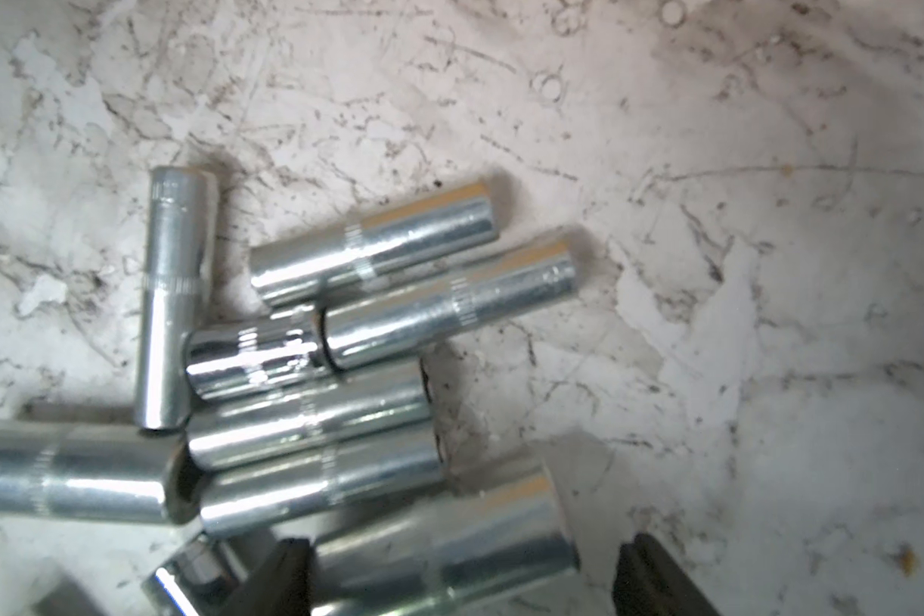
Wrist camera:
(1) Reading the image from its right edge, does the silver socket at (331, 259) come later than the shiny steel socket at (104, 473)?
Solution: no
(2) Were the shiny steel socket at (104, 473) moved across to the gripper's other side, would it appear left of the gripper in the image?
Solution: no
